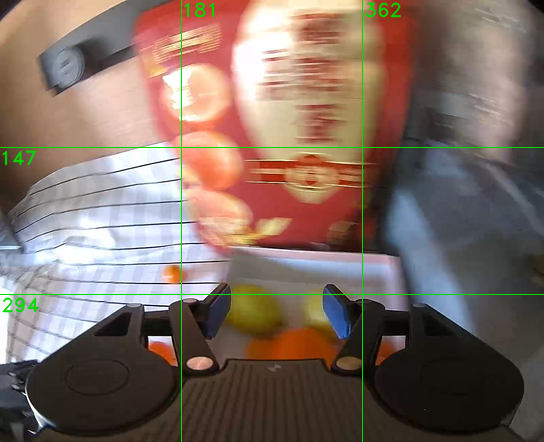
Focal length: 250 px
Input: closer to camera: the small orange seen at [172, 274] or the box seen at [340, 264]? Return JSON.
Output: {"estimate": "box"}
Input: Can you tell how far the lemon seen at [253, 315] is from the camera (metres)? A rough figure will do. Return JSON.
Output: {"estimate_m": 0.25}
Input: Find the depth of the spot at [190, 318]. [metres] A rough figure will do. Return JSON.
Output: {"estimate_m": 0.08}
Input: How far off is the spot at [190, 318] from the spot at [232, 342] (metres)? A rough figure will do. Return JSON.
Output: {"estimate_m": 0.22}
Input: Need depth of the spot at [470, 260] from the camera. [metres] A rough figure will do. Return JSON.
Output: {"estimate_m": 0.18}
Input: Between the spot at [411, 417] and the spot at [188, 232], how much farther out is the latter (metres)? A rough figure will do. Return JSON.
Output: {"estimate_m": 0.36}
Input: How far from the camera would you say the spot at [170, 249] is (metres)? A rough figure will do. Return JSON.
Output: {"estimate_m": 0.39}
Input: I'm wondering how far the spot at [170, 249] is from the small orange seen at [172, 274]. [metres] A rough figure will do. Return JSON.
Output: {"estimate_m": 0.06}
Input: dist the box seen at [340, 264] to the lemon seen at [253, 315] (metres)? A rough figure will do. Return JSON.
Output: {"estimate_m": 0.11}
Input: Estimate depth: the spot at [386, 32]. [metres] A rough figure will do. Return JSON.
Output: {"estimate_m": 0.14}
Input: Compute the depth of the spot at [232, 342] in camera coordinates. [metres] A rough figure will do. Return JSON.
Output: {"estimate_m": 0.27}
